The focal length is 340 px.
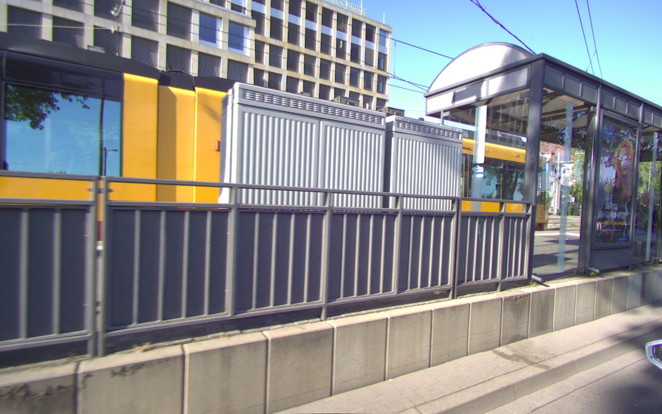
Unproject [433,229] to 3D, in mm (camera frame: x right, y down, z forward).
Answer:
(936, 179, 3170)

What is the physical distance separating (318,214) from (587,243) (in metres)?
4.22

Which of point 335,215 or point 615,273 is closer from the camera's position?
point 335,215

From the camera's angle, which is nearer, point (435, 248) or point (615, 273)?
point (435, 248)

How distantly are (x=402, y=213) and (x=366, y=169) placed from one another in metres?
0.51

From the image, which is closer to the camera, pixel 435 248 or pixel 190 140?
pixel 435 248

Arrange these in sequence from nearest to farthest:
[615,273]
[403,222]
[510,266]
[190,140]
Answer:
[403,222] → [510,266] → [615,273] → [190,140]

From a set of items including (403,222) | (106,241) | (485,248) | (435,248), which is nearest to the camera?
(106,241)

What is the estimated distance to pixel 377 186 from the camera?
3209mm

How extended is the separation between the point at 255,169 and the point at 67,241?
1.21 m

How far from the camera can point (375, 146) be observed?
313cm

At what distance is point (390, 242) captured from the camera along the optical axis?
2884mm

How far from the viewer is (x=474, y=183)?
4.63 meters

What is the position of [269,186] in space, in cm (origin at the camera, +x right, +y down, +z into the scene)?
(-49, -17, 263)

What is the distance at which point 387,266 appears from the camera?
2.86 metres

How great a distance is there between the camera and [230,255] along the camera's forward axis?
2.21 meters

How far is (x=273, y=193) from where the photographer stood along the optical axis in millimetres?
2366

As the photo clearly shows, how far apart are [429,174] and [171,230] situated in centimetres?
251

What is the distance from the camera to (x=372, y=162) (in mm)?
3123

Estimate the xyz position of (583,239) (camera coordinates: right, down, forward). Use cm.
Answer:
(346, 41, 470)

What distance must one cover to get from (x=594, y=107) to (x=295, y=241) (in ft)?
15.6

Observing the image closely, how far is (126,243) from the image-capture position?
6.29 ft

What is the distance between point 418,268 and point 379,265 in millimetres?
456
